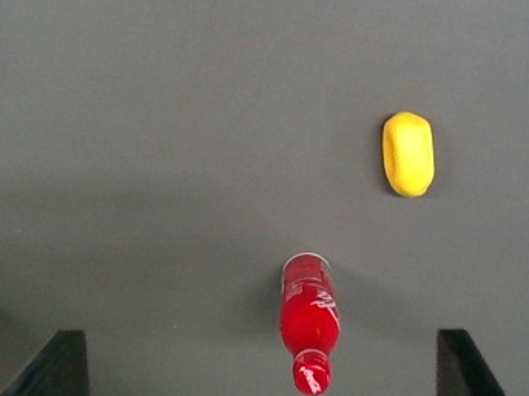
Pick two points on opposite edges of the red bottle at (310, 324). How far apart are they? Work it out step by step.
True span ~ 4.8 cm
Edge pixels: (281, 324), (338, 324)
Span in pixels = 338 - 281 = 57 px
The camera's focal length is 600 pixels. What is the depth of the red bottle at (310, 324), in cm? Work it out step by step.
Depth = focal length * true span / span in pixels = 600 * 4.8 / 57 = 50.5 cm
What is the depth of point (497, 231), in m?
0.618
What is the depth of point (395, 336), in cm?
63.9
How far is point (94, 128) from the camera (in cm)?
59.0
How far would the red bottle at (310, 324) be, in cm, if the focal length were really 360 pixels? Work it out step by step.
Depth = focal length * true span / span in pixels = 360 * 4.8 / 57 = 30.3 cm
